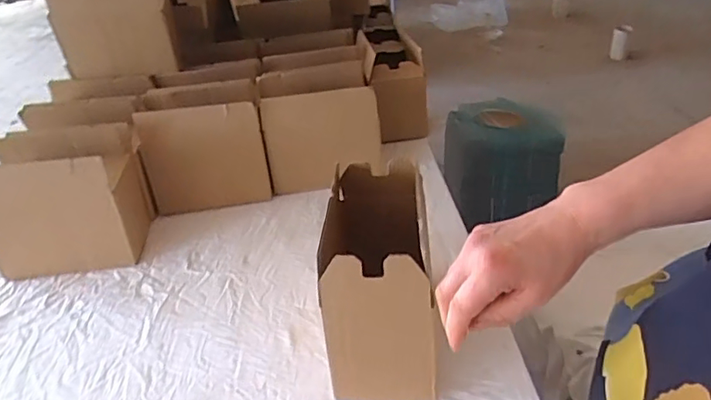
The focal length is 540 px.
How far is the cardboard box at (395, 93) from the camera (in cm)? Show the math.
Endpoints: (397, 31), (414, 139)
Real size ≈ 26.8 cm
Size in pixels = √((414 - 397)² + (139 - 31)²) = 109 px
Distance = focal length · real size / size in pixels = 540 · 26.8 / 109 = 132.8 cm
